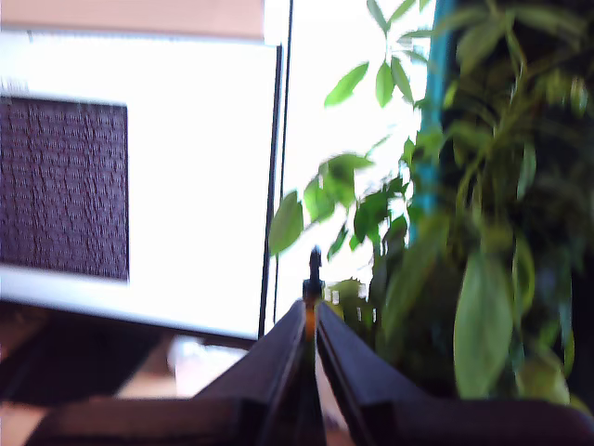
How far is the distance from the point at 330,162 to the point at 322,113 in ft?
0.378

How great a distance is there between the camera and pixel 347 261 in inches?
23.48

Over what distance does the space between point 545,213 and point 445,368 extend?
188mm

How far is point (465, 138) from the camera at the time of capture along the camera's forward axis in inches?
18.19

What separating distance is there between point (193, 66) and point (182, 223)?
0.159m

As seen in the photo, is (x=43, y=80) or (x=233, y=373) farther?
(x=43, y=80)

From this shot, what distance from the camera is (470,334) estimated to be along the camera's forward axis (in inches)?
8.61

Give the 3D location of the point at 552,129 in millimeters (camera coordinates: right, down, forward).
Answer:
(246, -92, 417)

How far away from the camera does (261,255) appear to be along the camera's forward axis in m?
0.446

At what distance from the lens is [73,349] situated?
0.609 metres

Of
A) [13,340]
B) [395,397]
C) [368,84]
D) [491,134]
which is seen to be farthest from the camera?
[13,340]

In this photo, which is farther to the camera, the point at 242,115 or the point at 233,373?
the point at 242,115

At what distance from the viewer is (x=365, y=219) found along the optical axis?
1.830 feet

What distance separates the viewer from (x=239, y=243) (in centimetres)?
44.6

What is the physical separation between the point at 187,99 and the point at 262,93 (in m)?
0.076

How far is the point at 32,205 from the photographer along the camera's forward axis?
47.5 centimetres

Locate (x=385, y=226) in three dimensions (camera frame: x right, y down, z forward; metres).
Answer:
(0.112, 0.005, 0.570)
